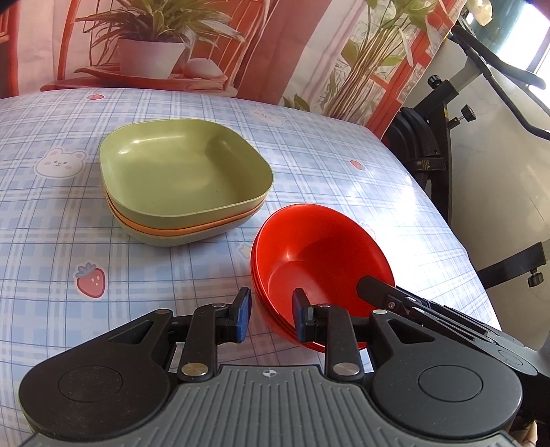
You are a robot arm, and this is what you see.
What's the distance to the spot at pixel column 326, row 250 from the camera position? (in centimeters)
Roughly 21.9 cm.

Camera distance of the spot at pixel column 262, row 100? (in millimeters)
The depth is 582 mm.

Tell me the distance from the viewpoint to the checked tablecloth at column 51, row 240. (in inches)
Close to 6.2 in.

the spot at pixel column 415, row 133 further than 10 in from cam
yep

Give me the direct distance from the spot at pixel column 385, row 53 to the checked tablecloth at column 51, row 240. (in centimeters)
I'd say 76.5 cm.

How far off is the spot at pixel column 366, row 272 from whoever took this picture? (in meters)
Roughly 0.202 m.

